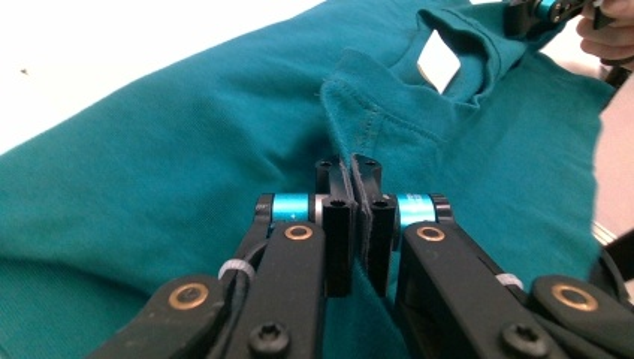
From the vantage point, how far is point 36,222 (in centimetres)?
9.0

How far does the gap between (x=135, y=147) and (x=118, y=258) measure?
0.04m

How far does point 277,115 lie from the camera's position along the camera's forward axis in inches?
5.70

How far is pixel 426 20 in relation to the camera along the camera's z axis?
234 mm

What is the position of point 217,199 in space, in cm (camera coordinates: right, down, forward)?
(-3.5, 0.8, 11.5)

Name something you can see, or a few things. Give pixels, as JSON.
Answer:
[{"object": "label", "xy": [438, 63]}]

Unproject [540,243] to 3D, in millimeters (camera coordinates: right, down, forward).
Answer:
(119, 34, 170)

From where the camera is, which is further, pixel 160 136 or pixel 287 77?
pixel 287 77

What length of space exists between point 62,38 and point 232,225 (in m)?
0.14

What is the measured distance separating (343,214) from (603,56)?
0.31 metres

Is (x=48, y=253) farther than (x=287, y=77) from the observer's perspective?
No

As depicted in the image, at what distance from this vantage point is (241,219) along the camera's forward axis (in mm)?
118

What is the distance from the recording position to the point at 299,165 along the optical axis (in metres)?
0.14

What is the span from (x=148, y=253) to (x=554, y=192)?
22.0cm

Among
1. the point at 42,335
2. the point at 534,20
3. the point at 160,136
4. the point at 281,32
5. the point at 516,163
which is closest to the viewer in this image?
the point at 42,335

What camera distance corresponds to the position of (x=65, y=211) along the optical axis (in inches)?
3.70

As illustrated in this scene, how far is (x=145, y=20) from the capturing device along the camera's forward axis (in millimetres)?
188

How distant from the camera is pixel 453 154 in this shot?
0.19 m
